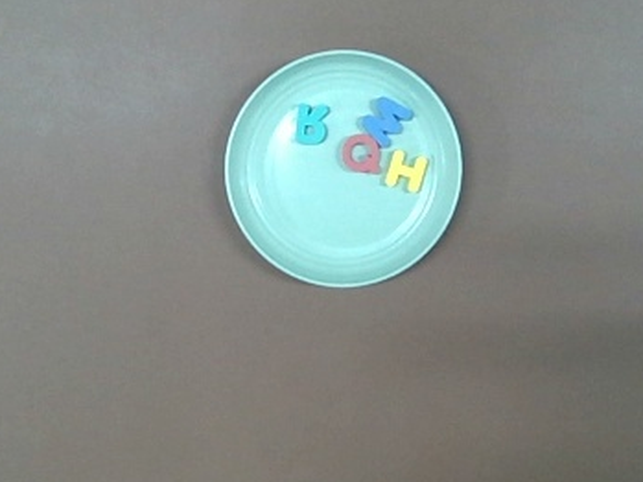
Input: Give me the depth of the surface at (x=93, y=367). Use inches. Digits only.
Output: 25.9
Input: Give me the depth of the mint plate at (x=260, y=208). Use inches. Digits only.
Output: 24.7
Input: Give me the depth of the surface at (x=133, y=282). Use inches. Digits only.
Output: 25.5
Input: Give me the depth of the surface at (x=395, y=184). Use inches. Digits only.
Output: 24.7
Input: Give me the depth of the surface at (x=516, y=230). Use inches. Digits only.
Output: 25.2
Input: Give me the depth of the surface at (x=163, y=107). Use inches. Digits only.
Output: 24.6
